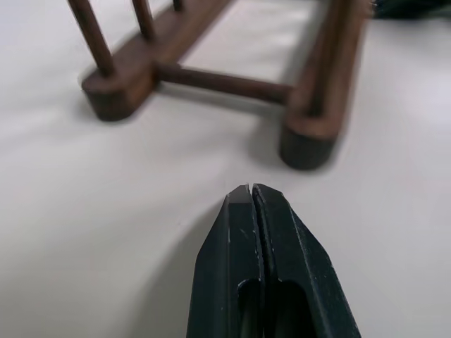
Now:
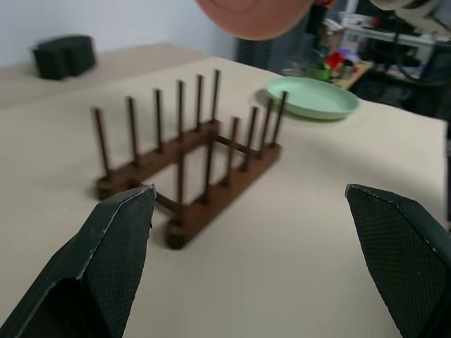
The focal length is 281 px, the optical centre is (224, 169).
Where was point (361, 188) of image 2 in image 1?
on the gripper
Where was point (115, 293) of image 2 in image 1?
on the gripper
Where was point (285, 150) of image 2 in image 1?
out of view
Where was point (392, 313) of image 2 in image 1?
on the gripper
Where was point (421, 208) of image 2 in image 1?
on the gripper
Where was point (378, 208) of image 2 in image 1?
on the gripper
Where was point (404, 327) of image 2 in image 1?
on the gripper
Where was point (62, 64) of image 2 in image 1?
out of view
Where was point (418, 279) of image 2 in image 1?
on the gripper
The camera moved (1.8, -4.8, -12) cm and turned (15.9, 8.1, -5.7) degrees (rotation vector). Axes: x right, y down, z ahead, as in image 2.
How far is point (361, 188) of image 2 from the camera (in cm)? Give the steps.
Match in image 1: it moves with the camera, so can't triangulate
Depth ≈ 9.4 cm
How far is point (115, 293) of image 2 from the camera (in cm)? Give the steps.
Match in image 1: it moves with the camera, so can't triangulate
Depth ≈ 6.8 cm
